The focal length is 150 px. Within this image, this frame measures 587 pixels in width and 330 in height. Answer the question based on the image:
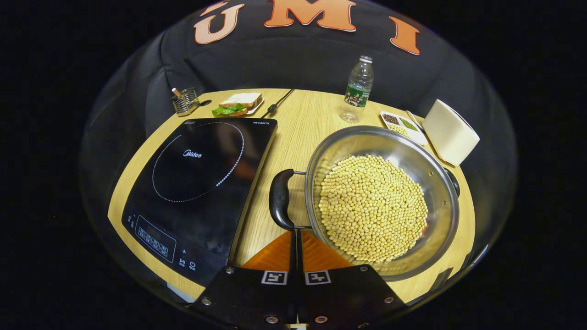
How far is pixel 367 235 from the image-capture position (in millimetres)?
181

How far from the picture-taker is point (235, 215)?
0.161 metres

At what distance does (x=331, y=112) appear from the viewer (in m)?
0.419

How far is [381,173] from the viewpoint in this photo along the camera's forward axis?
24.9 cm

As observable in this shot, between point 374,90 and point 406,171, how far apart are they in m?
0.464

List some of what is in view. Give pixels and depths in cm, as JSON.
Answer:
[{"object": "pot", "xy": [383, 201], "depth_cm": 21.4}]

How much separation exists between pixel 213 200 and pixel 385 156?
1.057 feet

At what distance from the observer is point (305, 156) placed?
0.965 ft

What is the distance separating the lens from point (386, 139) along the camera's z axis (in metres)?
0.246

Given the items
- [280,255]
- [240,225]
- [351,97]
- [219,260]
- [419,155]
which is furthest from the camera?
[351,97]

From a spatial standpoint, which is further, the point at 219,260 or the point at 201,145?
the point at 201,145

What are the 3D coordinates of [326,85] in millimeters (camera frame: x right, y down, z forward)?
(141, -412, 539)

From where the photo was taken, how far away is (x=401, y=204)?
206 millimetres

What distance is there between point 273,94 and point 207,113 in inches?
10.49

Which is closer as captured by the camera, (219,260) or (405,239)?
(219,260)

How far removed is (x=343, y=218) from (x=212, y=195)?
0.633 feet

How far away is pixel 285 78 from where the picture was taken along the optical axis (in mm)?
549

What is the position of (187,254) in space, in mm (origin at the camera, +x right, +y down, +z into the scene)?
(-135, 122, 117)
